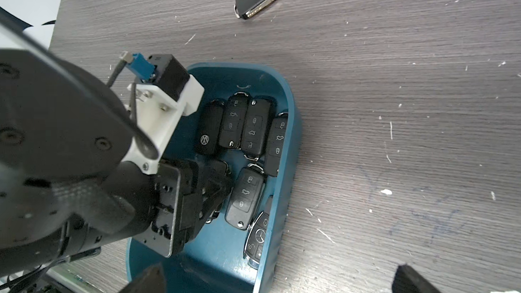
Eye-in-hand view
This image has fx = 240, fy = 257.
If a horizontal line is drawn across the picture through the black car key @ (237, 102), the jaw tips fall below it.
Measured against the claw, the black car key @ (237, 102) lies left.
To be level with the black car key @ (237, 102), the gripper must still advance 21.3 centimetres.
